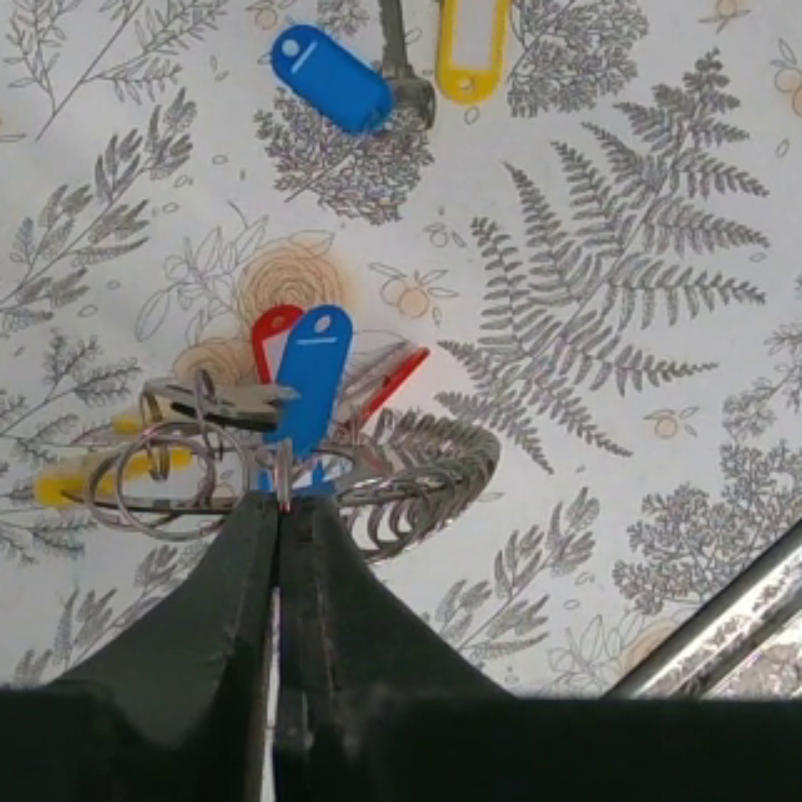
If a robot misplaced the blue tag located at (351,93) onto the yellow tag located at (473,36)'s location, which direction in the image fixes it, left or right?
left
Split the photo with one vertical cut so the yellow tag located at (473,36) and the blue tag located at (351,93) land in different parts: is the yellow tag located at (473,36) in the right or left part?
right
